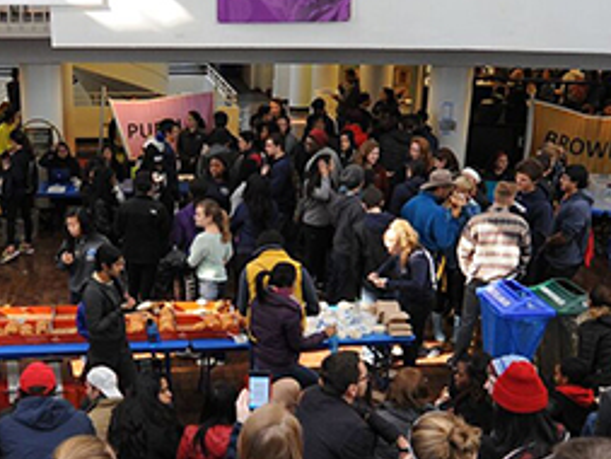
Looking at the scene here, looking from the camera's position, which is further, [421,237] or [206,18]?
[206,18]

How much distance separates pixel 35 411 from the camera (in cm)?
472

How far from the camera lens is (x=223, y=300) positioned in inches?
325

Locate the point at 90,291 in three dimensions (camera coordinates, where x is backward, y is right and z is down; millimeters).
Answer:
(-6506, -1532, 438)

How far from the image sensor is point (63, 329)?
7.32 metres

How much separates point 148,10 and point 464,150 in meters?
5.50

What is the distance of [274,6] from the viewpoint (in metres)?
12.5

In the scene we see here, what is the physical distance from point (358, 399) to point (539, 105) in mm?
11088

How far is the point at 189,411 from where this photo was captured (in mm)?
8037

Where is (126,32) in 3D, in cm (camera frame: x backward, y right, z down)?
(-1236, -240, -261)

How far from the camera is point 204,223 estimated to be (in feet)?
27.4

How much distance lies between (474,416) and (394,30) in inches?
315

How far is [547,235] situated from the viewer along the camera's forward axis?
32.1 ft

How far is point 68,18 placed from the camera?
12.2m

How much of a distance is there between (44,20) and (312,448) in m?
9.62

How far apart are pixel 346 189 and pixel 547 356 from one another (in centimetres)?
311

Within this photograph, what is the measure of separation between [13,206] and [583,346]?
7.69m

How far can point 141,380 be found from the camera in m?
5.62

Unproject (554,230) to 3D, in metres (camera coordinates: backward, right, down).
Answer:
(-9.85, 2.46, 0.02)

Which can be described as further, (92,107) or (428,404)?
(92,107)

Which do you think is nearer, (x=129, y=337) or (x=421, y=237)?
(x=129, y=337)

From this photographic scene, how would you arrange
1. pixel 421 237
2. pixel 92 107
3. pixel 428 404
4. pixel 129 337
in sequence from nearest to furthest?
pixel 428 404
pixel 129 337
pixel 421 237
pixel 92 107

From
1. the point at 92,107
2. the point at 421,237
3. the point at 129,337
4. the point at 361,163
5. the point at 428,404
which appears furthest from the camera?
the point at 92,107
